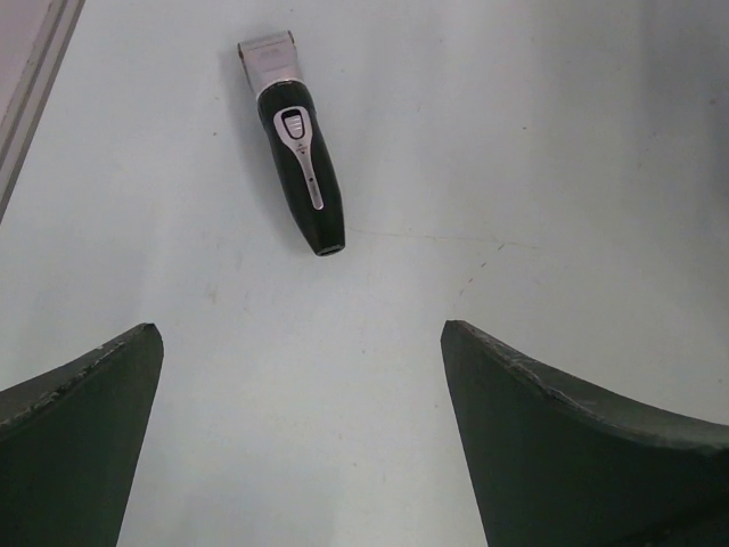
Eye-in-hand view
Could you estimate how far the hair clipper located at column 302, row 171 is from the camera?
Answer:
0.327 m
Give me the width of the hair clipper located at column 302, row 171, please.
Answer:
0.037 m
